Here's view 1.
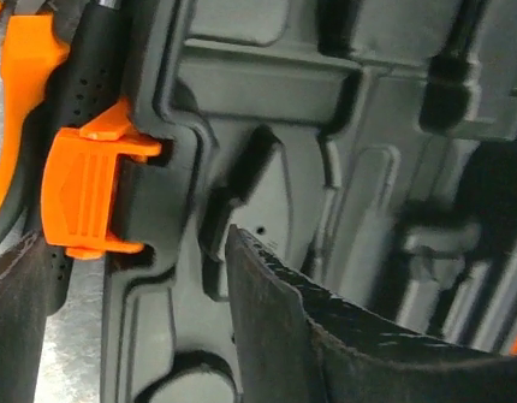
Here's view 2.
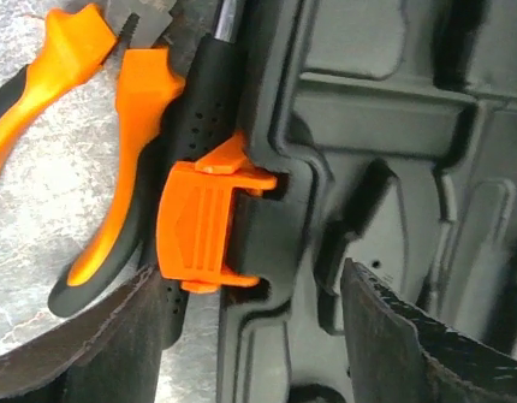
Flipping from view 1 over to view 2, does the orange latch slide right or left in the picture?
right
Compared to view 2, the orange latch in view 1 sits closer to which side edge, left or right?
left
